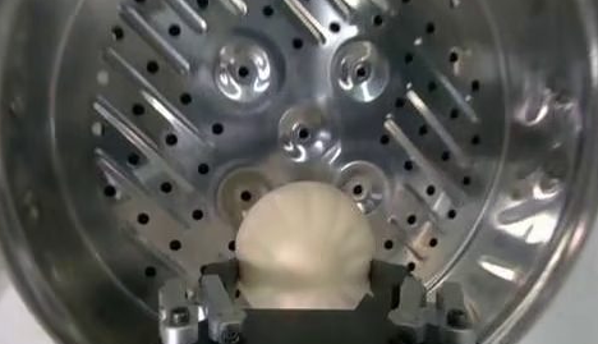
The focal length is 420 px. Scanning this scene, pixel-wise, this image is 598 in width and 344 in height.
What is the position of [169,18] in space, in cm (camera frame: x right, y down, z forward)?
(-7.1, -8.3, 22.4)

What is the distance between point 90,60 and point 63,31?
0.80 inches

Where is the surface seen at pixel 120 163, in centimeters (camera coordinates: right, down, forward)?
(-10.1, -0.5, 23.2)

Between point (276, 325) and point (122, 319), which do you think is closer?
point (276, 325)

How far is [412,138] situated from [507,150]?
0.068 meters

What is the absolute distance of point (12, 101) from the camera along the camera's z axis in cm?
16.5

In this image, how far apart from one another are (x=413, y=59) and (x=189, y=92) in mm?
138

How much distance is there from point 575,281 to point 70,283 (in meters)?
0.556

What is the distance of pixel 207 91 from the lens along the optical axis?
0.236 metres

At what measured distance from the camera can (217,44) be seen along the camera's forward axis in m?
0.232

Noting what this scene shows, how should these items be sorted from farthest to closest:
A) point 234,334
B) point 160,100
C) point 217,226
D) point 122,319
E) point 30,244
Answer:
point 217,226 → point 160,100 → point 122,319 → point 30,244 → point 234,334

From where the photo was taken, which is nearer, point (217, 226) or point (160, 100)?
point (160, 100)

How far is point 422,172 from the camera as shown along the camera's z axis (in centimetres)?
27.6

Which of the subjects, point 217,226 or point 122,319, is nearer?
point 122,319

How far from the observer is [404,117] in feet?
0.872

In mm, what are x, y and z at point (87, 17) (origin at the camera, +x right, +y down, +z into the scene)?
(-108, -79, 208)

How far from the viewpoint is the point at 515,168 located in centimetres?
27.5

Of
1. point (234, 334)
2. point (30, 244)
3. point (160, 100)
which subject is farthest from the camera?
point (160, 100)

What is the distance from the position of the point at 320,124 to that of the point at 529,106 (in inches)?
5.16

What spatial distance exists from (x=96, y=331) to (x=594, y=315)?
23.22 inches

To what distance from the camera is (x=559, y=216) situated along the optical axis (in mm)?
234

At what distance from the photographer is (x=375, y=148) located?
0.265 meters

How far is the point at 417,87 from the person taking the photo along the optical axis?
10.44 inches
